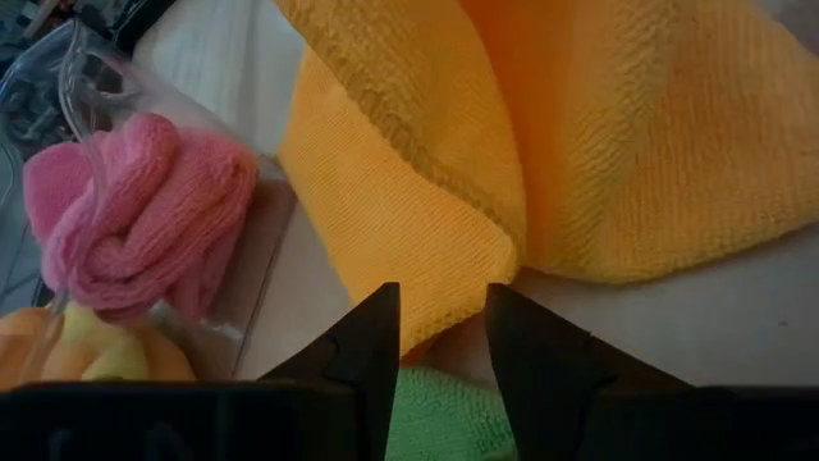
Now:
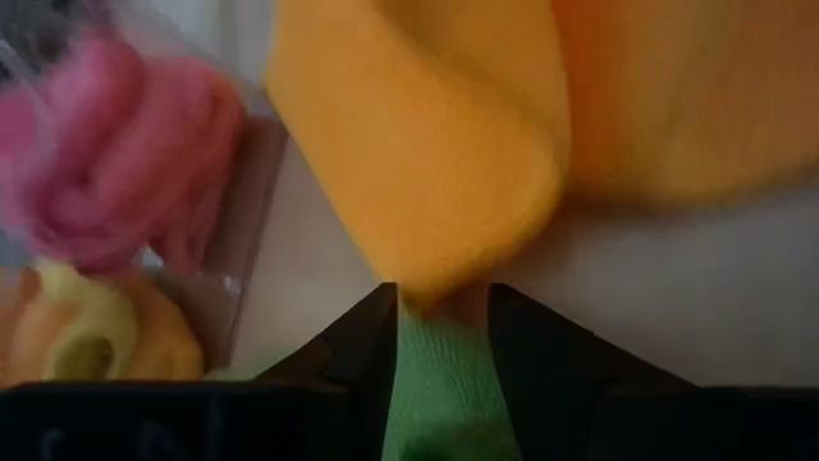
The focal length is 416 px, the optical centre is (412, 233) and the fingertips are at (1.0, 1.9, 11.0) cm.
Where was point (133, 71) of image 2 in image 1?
[170, 139]
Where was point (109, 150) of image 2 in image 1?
[146, 208]
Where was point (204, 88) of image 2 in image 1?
[228, 158]
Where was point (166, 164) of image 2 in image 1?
[192, 223]
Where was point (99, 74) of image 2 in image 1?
[143, 141]
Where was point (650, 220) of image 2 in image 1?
[591, 290]
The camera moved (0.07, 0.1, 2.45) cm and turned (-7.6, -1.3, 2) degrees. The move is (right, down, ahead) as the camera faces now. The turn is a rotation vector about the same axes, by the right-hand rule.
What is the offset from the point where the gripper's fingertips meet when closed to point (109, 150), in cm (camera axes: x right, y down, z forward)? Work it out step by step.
Match in image 1: (146, 208)
Lens distortion: small
Without the rotation = (146, 208) rotated by (7.6, 1.3, -2) degrees = (154, 162)
Shift in x = 154 - 109 = 45 px
Pixels from centre = 154 - 412 = -258 px
Depth = (focal length * move right - pixels from centre * move ahead) / shift = (416 * 0.07 - (-258) * 2.45) / 45 = (29.12 - (-632.1)) / 45 = 661.22 / 45 = 14.7 cm
Right of the camera ≈ -10.9 cm
Down from the camera ≈ -3.0 cm
Offset = (right, down, depth) - fingertips = (-10.9, -3.0, 14.7) - (1.0, 1.9, 11.0) = (-11.9, -4.9, 3.7) cm
If I closed now, would that point be between the fingertips? no
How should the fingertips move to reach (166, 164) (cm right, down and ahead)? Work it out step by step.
Match in image 1: (192, 223)
Lens distortion: small
Without the rotation = (192, 223) rotated by (7.6, 1.3, -2) degrees = (200, 175)
Shift in x = 200 - 166 = 34 px
Pixels from centre = 200 - 412 = -212 px
Depth = (focal length * move right - pixels from centre * move ahead) / shift = (416 * 0.07 - (-212) * 2.45) / 34 = (29.12 - (-519.4)) / 34 = 548.52 / 34 = 16.1 cm
Right of the camera = (x - centre x) * depth / focal length = (166 - 412) * 16.1 / 416 = -9.5 cm
Down from the camera = (y - centre y) * depth / focal length = (164 - 233) * 16.1 / 416 = -2.7 cm
Offset = (right, down, depth) - fingertips = (-9.5, -2.7, 16.1) - (1.0, 1.9, 11.0) = (-10.5, -4.6, 5.1) cm
If I closed now, would that point be between the fingertips? no
